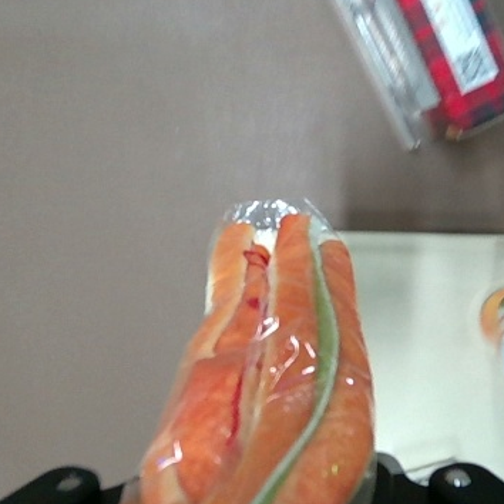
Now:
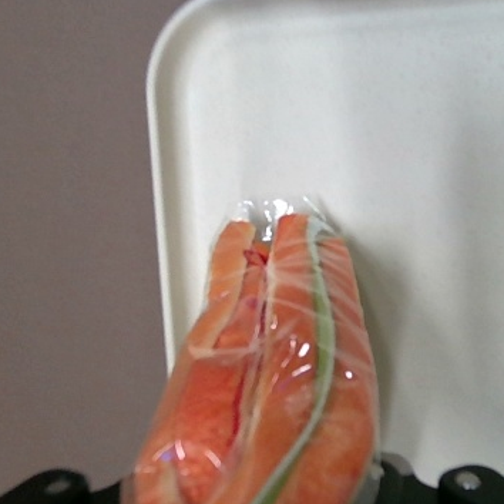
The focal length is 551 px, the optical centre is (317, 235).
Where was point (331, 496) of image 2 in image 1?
moved
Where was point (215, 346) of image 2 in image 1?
moved
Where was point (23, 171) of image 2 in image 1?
[133, 297]
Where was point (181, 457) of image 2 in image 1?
moved
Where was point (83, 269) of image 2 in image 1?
[166, 347]
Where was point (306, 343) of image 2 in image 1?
moved
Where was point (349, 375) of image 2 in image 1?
moved
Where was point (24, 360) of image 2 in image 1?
[126, 394]
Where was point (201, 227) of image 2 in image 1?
hidden
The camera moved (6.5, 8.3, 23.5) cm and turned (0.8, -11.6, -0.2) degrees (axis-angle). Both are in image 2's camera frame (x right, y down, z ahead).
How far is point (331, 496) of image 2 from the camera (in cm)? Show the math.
Match in image 1: it moved, so can't triangulate
Depth by eye ≈ 9.0 cm
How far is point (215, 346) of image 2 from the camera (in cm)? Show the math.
Match in image 1: it moved, so can't triangulate
Depth by eye ≈ 11.6 cm
